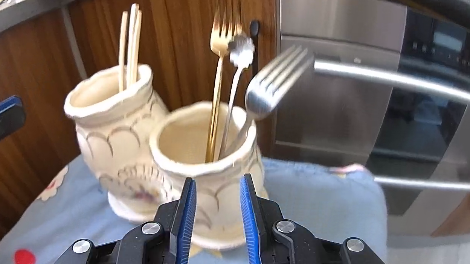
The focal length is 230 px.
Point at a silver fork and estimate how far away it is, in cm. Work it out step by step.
Location: (278, 76)
Endpoints: (247, 86), (274, 109)
Size in the image = √((274 − 247)² + (109 − 86)²) = 35 px
Real size ≈ 2.5 cm
Depth = focal length × real size ÷ size in the image = 230 × 2.5 ÷ 35 = 16.4 cm
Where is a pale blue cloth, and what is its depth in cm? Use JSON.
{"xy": [339, 207], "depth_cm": 22.6}
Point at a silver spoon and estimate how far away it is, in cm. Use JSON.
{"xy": [241, 47], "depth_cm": 18.3}
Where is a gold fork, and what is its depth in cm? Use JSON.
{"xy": [222, 34], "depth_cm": 19.5}
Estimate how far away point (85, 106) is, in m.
0.186
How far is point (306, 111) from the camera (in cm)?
39.0
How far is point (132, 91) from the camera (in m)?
0.160
